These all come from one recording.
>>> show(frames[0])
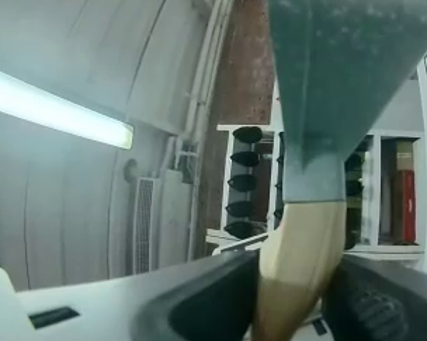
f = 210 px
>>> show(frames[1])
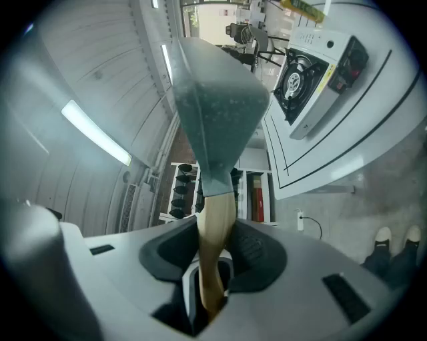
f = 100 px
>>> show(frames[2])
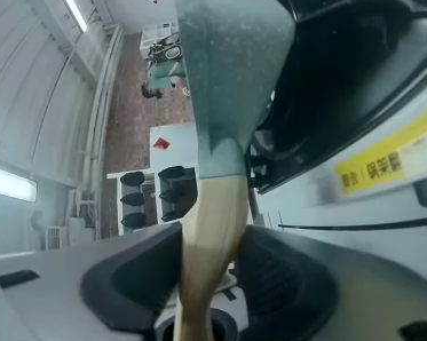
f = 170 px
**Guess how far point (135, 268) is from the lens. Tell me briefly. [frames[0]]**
About 2.04 metres.

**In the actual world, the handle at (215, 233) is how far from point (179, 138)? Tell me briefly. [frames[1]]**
Roughly 3.11 metres in a straight line.

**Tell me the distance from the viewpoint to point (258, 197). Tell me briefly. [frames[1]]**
I'd estimate 1.79 metres.

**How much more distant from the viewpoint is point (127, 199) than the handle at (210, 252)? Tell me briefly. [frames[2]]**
Close to 1.55 metres.

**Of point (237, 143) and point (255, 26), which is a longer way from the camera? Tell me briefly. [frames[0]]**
Point (255, 26) is further away.

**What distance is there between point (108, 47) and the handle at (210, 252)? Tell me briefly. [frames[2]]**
Close to 4.16 metres.

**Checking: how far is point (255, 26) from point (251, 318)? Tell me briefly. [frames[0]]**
Straight line: 3.24 metres.

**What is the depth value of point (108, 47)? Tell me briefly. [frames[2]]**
Looks like 2.62 metres.

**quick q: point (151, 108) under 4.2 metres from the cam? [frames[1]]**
Yes.

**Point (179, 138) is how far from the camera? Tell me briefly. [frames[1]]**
2.85 metres from the camera.

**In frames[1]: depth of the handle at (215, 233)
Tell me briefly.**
The depth is 0.08 metres.

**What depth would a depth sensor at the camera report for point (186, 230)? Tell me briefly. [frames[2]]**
I'd estimate 0.10 metres.

